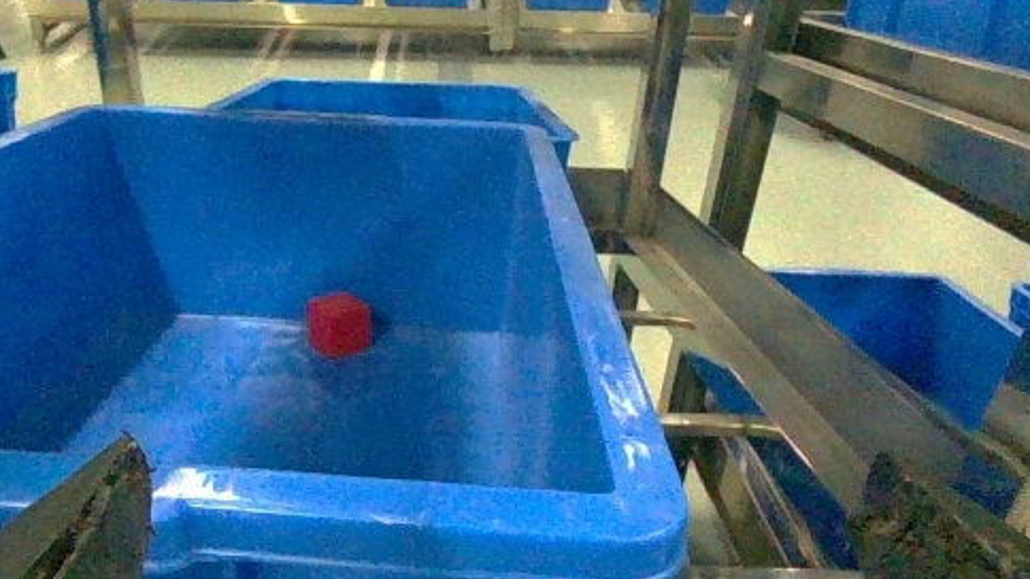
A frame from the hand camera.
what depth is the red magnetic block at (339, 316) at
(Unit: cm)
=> The red magnetic block at (339, 316) sits about 63.3 cm away.
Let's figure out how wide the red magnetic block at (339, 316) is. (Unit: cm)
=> Just about 4.9 cm.
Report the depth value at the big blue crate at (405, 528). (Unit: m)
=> Close to 0.193 m.
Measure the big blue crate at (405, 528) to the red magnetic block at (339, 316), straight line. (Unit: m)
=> The distance is about 0.446 m.
